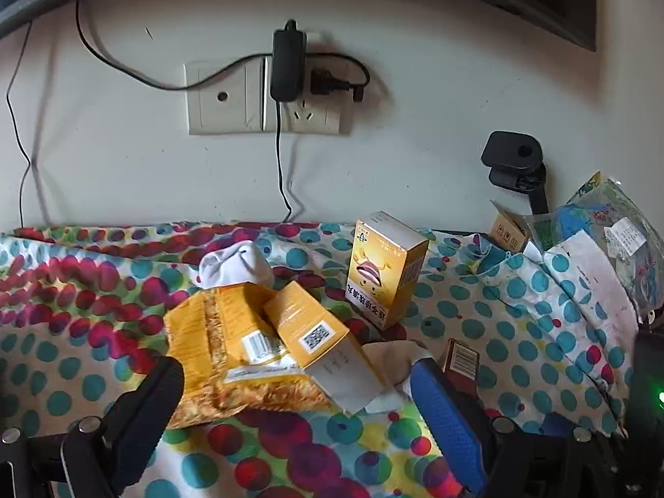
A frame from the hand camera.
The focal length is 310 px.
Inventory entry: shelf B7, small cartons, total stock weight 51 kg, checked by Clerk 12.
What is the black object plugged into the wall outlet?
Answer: It is a power adapter with a cable.
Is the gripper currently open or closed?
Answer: The gripper is open.
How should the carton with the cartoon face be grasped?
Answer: Gently, by its opposite sides.
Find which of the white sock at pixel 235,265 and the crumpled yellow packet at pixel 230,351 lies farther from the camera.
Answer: The white sock.
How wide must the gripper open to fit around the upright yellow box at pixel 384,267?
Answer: 5.7 centimeters.
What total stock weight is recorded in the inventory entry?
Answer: 51 kg
